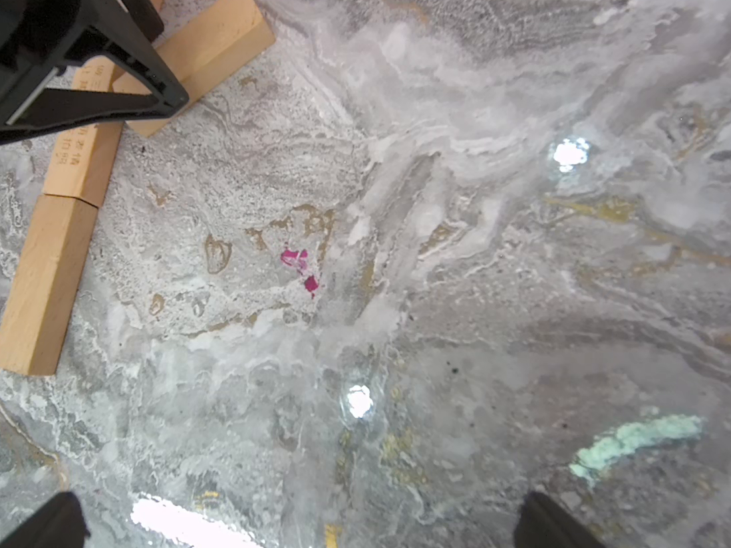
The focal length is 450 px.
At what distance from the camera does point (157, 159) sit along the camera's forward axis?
0.646 feet

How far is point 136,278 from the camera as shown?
187 mm

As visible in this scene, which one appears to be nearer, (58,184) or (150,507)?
(150,507)

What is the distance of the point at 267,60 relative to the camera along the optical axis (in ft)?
0.640

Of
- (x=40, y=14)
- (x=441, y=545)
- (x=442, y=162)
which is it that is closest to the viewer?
(x=40, y=14)

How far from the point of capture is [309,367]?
166mm

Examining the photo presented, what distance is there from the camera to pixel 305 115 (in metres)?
0.186

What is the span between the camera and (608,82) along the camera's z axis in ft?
0.546

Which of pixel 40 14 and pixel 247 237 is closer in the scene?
pixel 40 14

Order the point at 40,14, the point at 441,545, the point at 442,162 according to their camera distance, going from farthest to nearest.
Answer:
1. the point at 442,162
2. the point at 441,545
3. the point at 40,14

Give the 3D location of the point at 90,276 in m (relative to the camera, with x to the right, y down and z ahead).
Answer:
(-0.129, 0.001, 0.192)

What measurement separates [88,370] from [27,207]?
92mm

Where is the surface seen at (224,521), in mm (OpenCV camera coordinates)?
(-53, 85, 160)

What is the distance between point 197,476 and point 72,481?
0.061 meters

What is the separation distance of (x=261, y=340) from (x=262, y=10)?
14.1 centimetres

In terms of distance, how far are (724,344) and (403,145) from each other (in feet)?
0.368

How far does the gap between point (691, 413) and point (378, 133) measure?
5.05 inches

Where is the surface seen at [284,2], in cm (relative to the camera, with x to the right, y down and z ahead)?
(-3.8, -11.6, 20.0)

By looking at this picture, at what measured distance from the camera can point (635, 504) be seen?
0.142 m

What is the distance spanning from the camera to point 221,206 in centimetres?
18.6

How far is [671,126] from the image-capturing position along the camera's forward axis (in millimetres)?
160

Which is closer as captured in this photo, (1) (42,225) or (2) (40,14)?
(2) (40,14)

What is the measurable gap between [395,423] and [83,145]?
17.5cm
